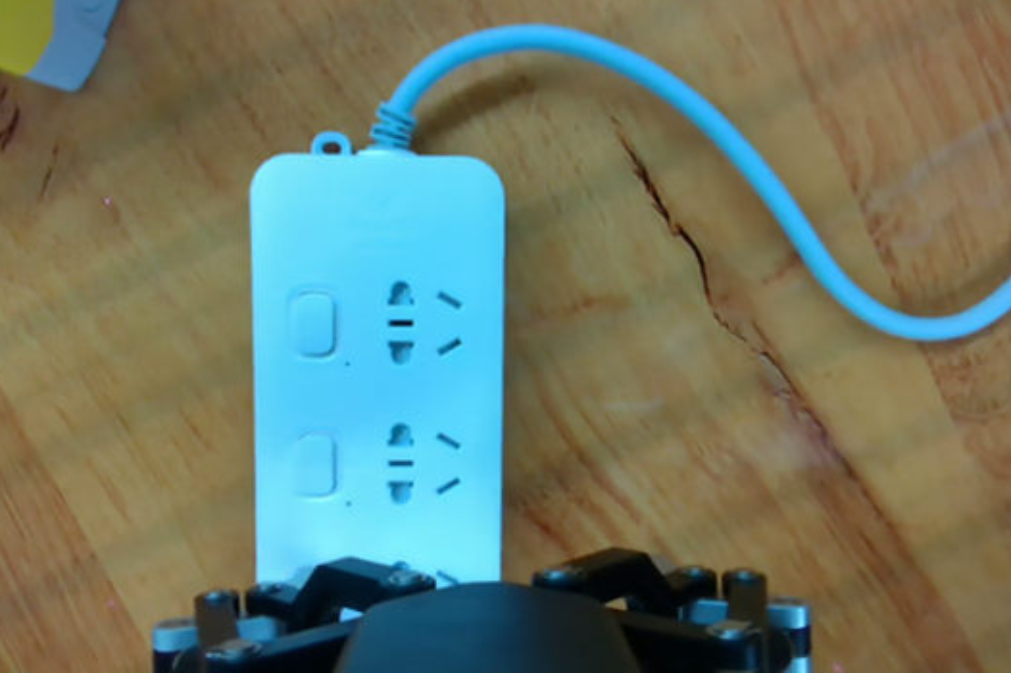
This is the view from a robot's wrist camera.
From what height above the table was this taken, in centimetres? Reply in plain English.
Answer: The camera is at 28.4cm.
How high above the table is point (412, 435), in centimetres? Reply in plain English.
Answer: Its height is 2.9cm.
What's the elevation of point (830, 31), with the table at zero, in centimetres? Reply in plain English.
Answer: It's 0.0cm up.
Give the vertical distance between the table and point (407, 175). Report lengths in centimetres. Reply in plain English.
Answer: It's 3.0cm up.
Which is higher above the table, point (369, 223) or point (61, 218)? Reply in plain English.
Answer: It's point (369, 223).
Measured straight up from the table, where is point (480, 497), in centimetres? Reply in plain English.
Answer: It's 2.9cm up.
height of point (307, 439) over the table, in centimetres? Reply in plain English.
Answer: Its height is 3.0cm.
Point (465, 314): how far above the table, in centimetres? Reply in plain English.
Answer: It's 3.0cm up.
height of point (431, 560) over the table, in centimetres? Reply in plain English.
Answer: Its height is 2.9cm.
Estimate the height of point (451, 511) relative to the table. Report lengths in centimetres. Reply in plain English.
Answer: Its height is 2.9cm.
